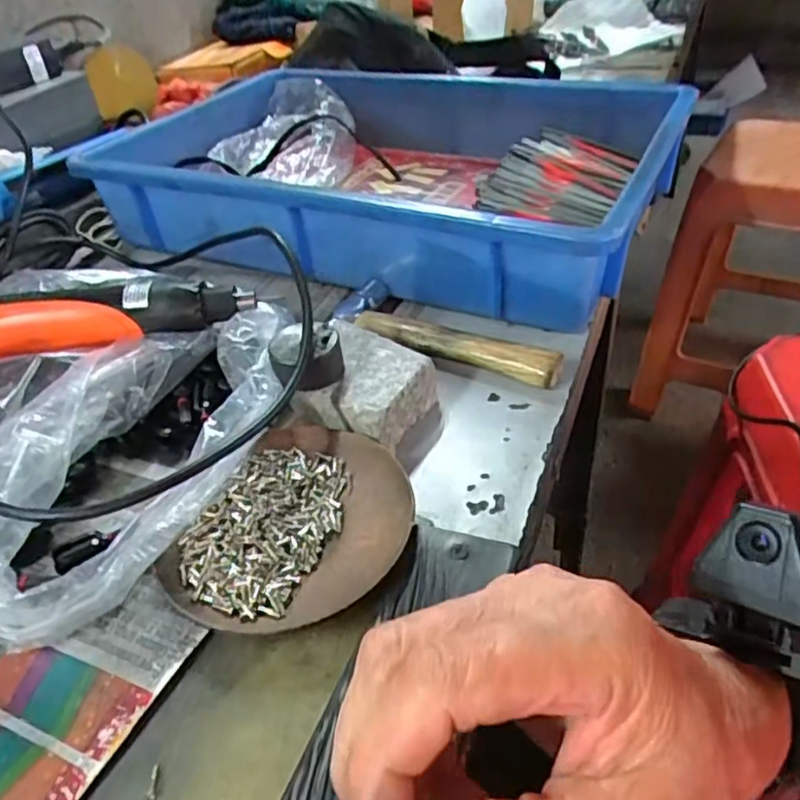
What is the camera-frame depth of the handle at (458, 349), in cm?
40.8
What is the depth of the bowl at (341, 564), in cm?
30.5
